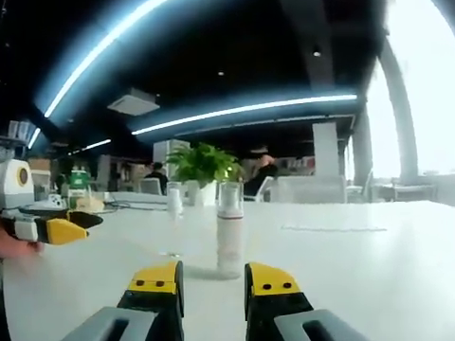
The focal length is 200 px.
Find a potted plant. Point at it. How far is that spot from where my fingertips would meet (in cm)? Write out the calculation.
Where the fingertips would meet: at (237, 250), depth: about 12.8 cm
Potted plant: at (203, 166), depth: about 92.9 cm
Forward = object depth - fingertip depth = 92.9 - 12.8 = 80.1 cm
Right of the fingertips: about -9.3 cm
Down from the fingertips: about -6.4 cm
Distance = sqrt(forward^2 + right^2 + down^2) = sqrt(80.1^2 + (-9.3)^2 + (-6.4)^2) = 80.9 cm
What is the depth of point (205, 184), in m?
0.946
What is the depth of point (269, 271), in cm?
8.9
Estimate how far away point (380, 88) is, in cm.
220.8
